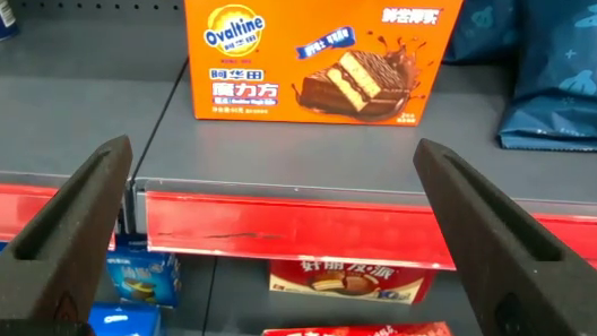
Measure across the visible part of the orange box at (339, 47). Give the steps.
Actual span ≈ 18.2 cm
Opposite edges: (189, 44), (443, 50)
Span in the image = √((443 − 189)² + (50 − 44)²) = 254 px
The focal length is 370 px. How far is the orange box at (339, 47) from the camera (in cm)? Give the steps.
Distance from the camera = focal length × actual span / span in the image = 370 × 18.2 / 254 = 26.5 cm
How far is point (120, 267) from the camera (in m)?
0.56
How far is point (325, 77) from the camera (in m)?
0.28
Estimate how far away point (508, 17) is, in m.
0.35
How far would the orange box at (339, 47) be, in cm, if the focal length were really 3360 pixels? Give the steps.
Distance from the camera = focal length × actual span / span in the image = 3360 × 18.2 / 254 = 240.8 cm
